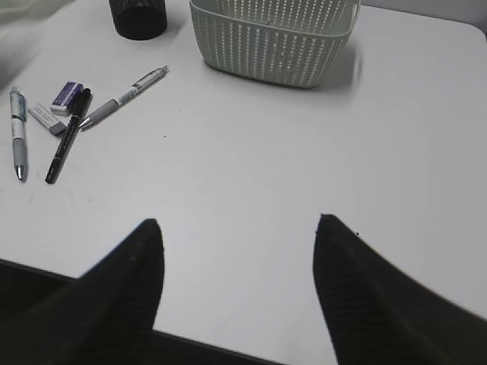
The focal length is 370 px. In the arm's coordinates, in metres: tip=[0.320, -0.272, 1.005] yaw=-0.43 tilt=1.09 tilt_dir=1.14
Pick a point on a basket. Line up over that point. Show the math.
Basket: pixel (274, 39)
Spot straight below the gripper: below the image
Gap right in the image ≈ 0.045 m
Gap up in the image ≈ 0.329 m
Image right, in the arm's axes = (cos(yaw), sin(yaw)) = (cos(-0.43), sin(-0.43)) = (0.909, -0.417)
Image up, in the arm's axes = (-sin(yaw), cos(yaw)) = (0.417, 0.909)
Move = gap right × image right + gap up × image up = 0.045 × (0.909, -0.417) + 0.329 × (0.417, 0.909) = (0.178, 0.280) m
New position = tip + move = (0.320, -0.272) + (0.178, 0.280) = (0.498, 0.008) m
Distance to move = √(0.178² + 0.280²) = 0.332 m
Lined up before the move (within 0.02 m)? 0.332 ≥ 0.02, so no
